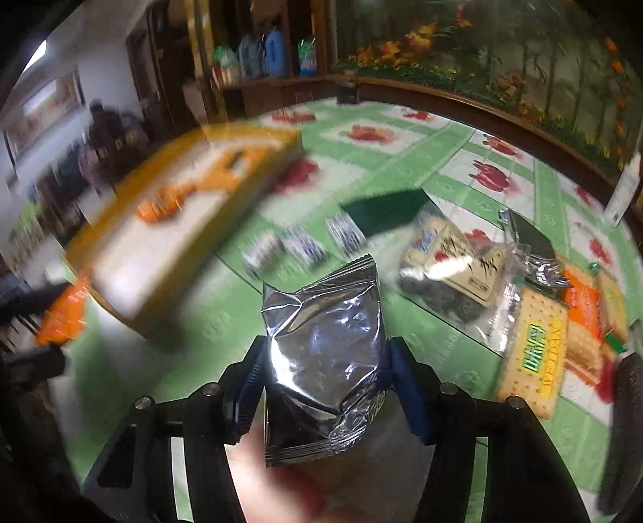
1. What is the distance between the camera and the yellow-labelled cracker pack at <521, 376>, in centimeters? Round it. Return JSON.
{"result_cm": 11}
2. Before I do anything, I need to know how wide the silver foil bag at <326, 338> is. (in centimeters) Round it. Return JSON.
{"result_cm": 5}
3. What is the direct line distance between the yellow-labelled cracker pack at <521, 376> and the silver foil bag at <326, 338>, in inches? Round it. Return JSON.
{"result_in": 5}
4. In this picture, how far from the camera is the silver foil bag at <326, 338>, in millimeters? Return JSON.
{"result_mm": 106}
